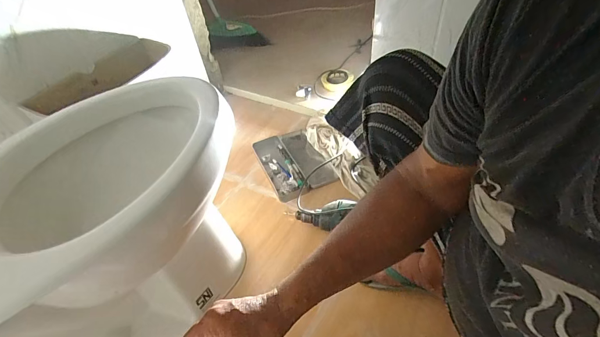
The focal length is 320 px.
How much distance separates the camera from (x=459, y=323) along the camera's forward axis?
1.196ft

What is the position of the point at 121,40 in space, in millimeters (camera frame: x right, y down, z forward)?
(-523, -375, 953)

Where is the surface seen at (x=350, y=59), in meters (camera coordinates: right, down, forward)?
(0.201, -0.436, 1.299)

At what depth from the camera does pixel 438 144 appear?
1.074 ft

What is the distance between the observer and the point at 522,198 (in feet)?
0.738

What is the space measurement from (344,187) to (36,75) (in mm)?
864

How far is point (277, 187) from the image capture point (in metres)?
0.941

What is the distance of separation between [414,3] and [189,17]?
2.687 ft

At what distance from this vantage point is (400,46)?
721 millimetres

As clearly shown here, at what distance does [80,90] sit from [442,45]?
37.45 inches

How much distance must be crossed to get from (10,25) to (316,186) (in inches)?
32.64

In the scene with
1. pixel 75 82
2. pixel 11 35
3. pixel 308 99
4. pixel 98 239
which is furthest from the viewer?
pixel 308 99

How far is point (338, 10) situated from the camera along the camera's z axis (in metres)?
1.769

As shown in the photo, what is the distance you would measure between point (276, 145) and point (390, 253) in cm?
71.1

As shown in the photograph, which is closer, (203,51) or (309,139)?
(309,139)

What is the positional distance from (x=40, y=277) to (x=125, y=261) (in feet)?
0.286

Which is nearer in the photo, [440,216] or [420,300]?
[440,216]

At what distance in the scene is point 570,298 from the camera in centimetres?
22.0

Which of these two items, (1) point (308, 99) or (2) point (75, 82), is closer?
(2) point (75, 82)

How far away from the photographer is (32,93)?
0.837 metres

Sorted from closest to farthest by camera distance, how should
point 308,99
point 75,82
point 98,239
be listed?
1. point 98,239
2. point 75,82
3. point 308,99

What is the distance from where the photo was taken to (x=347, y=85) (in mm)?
1279

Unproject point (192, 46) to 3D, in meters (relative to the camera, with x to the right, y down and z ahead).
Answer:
(-0.406, -0.463, 1.229)
